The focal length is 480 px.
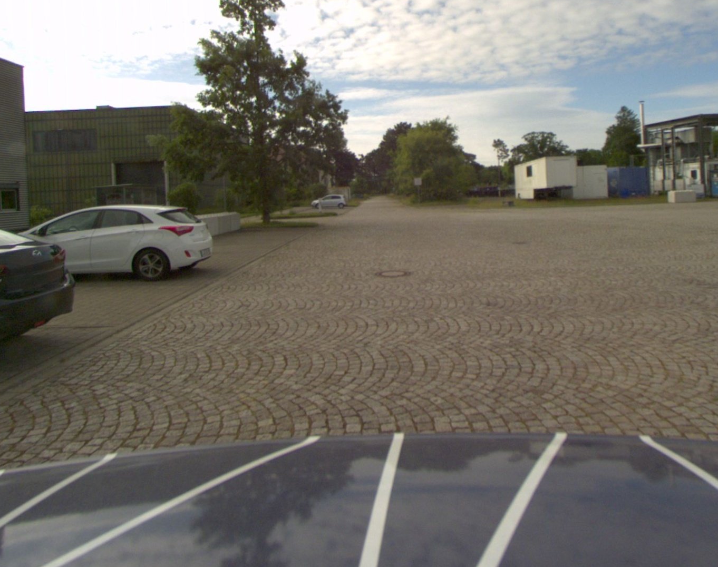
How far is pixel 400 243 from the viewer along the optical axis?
17.6m

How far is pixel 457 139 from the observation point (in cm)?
5849

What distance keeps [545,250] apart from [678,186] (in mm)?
34652

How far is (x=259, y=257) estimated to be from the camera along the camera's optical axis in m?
13.6

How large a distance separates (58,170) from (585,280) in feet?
162

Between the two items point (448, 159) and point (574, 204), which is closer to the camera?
point (574, 204)

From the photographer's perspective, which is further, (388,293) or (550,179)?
(550,179)

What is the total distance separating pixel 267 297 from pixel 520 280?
482 centimetres

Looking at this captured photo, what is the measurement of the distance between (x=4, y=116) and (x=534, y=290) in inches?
1047

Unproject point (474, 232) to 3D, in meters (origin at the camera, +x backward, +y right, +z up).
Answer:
(-20.61, 5.14, 2.20)

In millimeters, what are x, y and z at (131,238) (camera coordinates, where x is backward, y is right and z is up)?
(-9491, -4255, 903)

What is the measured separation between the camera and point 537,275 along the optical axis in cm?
980

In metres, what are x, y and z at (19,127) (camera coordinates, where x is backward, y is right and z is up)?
(-24.69, -16.96, 7.94)

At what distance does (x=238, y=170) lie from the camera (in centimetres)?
2248

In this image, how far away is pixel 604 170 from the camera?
38.3 m

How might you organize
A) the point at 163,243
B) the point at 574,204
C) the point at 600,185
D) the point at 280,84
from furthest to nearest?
1. the point at 600,185
2. the point at 574,204
3. the point at 280,84
4. the point at 163,243

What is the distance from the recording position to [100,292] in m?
9.48

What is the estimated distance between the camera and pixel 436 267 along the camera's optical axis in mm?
11443

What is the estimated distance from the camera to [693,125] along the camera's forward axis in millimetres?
36500

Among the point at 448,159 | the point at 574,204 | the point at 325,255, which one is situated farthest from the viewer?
the point at 448,159

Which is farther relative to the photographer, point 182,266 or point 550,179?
point 550,179

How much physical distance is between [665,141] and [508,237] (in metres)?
33.6

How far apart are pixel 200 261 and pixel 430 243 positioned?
9389mm
